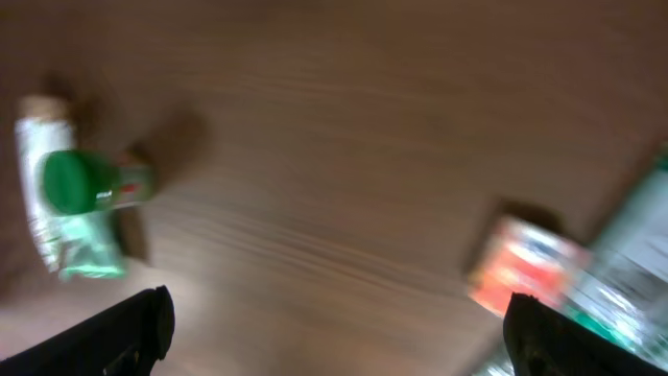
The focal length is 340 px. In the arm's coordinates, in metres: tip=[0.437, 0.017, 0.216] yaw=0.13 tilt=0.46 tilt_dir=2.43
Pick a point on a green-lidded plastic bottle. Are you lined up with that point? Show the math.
Green-lidded plastic bottle: at (89, 184)
Spot straight below the gripper: (409, 205)
Offset right in the image: about -0.303 m
Offset up in the image: about 0.014 m
Image right, in the arm's axes = (cos(yaw), sin(yaw)) = (cos(0.13), sin(0.13)) = (0.992, 0.130)
Image up, in the arm's axes = (-sin(yaw), cos(yaw)) = (-0.130, 0.992)
Move = offset right * image right + offset up * image up = -0.303 * (0.992, 0.130) + 0.014 * (-0.130, 0.992) = (-0.302, -0.026) m
Goal = tip + move = (0.437, 0.017) + (-0.302, -0.026) = (0.135, -0.009) m
Length of the move = sqrt((-0.302)^2 + (-0.026)^2) = 0.303 m
Lined up (within 0.02 m)? 0.303 >= 0.02, so no
